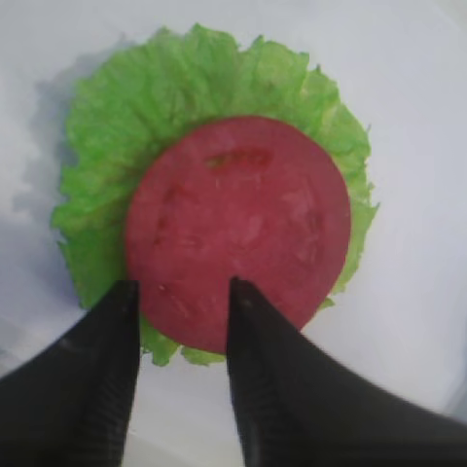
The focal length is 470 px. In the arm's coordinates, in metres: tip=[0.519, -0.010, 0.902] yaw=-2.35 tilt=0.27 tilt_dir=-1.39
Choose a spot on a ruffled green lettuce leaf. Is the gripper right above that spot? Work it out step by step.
Ruffled green lettuce leaf: pixel (160, 88)
Going straight down, the gripper lands at: (158, 257)
Error right in the picture: about -0.002 m
Error up in the picture: about 0.062 m
Picture right, in the arm's axes = (cos(yaw), sin(yaw)) = (cos(-2.35), sin(-2.35)) = (-0.703, -0.711)
Picture up, in the arm's axes = (-sin(yaw), cos(yaw)) = (0.711, -0.703)
Move = error right * picture right + error up * picture up = -0.002 * (-0.703, -0.711) + 0.062 * (0.711, -0.703) = (0.045, -0.042) m
Target = tip + move = (0.519, -0.010) + (0.045, -0.042) = (0.564, -0.052) m
Length of the move = sqrt(0.045^2 + (-0.042)^2) = 0.062 m
Lined up (within 0.02 m)? 0.062 >= 0.02, so no
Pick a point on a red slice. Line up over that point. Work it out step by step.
Red slice: pixel (259, 201)
Going straight down, the gripper lands at: (158, 257)
Error right in the picture: about 0.025 m
Error up in the picture: about 0.027 m
Picture right, in the arm's axes = (cos(yaw), sin(yaw)) = (cos(-2.35), sin(-2.35)) = (-0.703, -0.711)
Picture up, in the arm's axes = (-sin(yaw), cos(yaw)) = (0.711, -0.703)
Move = error right * picture right + error up * picture up = 0.025 * (-0.703, -0.711) + 0.027 * (0.711, -0.703) = (0.002, -0.037) m
Target = tip + move = (0.519, -0.010) + (0.002, -0.037) = (0.521, -0.047) m
Length of the move = sqrt(0.002^2 + (-0.037)^2) = 0.037 m
Lined up before the move (within 0.02 m)? 0.037 >= 0.02, so no
